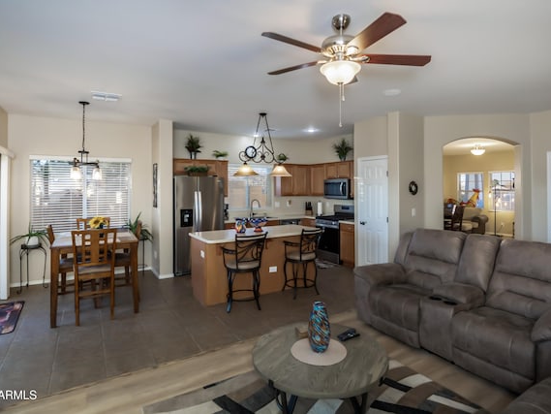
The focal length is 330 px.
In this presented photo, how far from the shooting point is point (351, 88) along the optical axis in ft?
12.9

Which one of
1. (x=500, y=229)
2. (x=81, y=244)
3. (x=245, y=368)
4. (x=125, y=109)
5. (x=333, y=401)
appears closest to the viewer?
(x=333, y=401)

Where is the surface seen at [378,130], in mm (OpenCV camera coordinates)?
(1725, -1285, 5484)

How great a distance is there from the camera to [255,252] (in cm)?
454

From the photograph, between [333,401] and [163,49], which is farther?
[163,49]

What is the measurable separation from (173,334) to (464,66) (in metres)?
4.01

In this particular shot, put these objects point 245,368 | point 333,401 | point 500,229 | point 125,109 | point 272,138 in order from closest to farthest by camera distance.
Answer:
1. point 333,401
2. point 245,368
3. point 125,109
4. point 272,138
5. point 500,229

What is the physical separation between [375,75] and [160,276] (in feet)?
14.9

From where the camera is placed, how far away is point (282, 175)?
4.96m

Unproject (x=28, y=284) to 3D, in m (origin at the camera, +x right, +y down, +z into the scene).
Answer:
(-3.94, 1.24, 5.24)

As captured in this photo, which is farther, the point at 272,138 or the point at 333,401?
the point at 272,138

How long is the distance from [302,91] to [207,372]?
3.21m

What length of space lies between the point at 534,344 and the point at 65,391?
135 inches

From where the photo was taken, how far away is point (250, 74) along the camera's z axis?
340 centimetres

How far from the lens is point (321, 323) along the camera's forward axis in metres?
2.12

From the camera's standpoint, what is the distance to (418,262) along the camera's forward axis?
3.68 metres

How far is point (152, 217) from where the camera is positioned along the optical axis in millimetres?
6147

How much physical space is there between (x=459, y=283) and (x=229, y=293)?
259cm

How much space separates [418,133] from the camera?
534 centimetres

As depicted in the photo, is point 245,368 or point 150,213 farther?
point 150,213

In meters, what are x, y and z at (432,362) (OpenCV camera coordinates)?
(1.38, 1.36, 2.86)

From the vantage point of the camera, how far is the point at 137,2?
83.3 inches

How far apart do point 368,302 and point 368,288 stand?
0.48 feet
